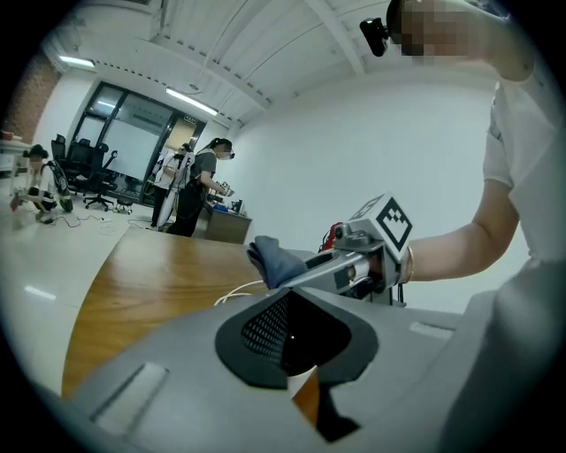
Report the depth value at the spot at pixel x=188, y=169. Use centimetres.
Somewhere near 110 cm.

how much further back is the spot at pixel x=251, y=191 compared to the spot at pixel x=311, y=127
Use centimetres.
The spot at pixel x=251, y=191 is 49 cm farther back.

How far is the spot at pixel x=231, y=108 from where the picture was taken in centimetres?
Its depth is about 248 cm.

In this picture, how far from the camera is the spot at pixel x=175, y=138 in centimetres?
Roughly 250 cm.

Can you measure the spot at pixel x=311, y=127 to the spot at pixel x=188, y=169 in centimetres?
Somewhere around 136 cm.

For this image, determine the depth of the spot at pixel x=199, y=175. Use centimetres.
It's roughly 114 cm from the lens.

